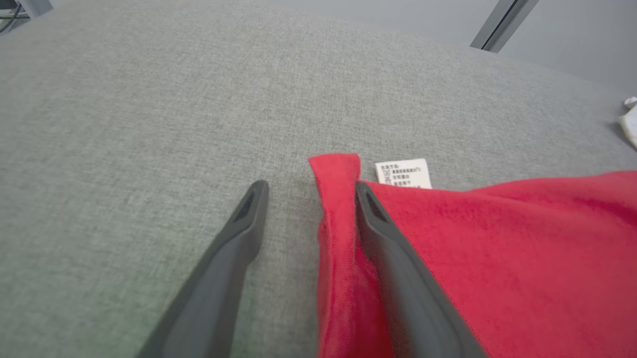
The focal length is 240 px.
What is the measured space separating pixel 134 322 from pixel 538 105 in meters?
0.275

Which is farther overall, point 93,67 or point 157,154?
point 93,67

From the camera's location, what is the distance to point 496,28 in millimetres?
471

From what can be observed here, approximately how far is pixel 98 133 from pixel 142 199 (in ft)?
0.167

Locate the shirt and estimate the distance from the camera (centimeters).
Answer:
[497, 248], 10.3 centimeters

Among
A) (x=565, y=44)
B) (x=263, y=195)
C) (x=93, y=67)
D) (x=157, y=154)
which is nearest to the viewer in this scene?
(x=263, y=195)

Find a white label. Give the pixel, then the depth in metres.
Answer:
[403, 173], 0.124 metres

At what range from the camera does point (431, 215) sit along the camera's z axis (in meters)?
0.111

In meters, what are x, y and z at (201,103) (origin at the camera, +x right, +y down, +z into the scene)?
(-0.066, -0.040, 0.139)

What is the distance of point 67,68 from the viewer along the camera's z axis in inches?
5.83

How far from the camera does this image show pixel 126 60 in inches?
6.15

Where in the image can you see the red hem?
(339, 199)

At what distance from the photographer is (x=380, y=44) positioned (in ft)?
0.692

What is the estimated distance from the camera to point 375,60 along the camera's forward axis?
0.192 m

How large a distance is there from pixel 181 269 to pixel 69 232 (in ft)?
0.159

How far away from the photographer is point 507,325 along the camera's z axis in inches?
3.42

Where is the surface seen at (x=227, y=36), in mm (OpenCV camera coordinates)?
(-71, -106, 188)

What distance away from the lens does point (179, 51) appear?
168 mm

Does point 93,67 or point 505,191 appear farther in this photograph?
point 93,67

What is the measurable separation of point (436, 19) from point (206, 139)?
0.536 metres
